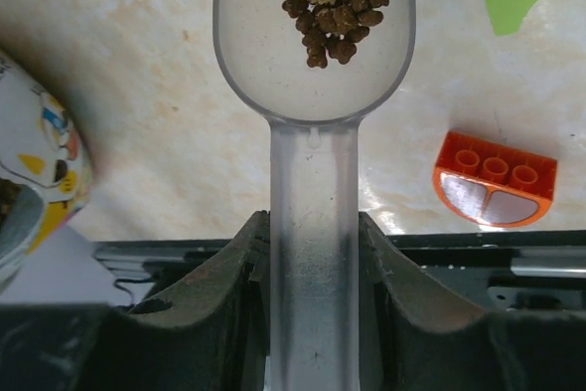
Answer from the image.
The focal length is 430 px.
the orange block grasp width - 0.06 m
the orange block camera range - 0.24 m
